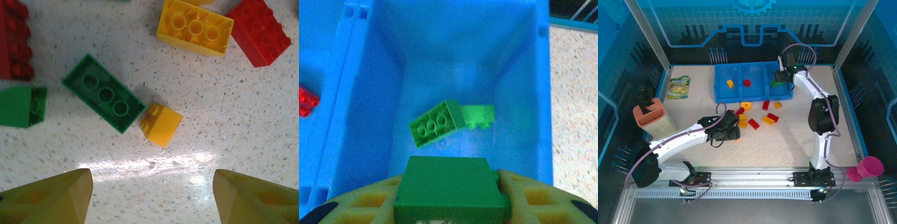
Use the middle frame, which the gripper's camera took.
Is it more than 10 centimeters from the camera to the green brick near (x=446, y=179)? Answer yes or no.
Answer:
No
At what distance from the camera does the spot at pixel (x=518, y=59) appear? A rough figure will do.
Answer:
17 centimeters
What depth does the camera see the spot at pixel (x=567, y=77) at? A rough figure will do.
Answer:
26 centimeters
